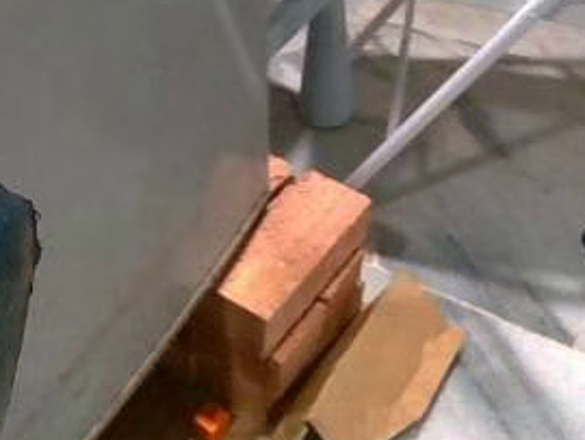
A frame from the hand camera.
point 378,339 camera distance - 98.0 centimeters
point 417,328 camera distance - 101.8 centimeters
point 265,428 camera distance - 95.6 centimeters
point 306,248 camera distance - 90.3 centimeters
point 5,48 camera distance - 45.5 centimeters
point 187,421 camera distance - 96.9 centimeters
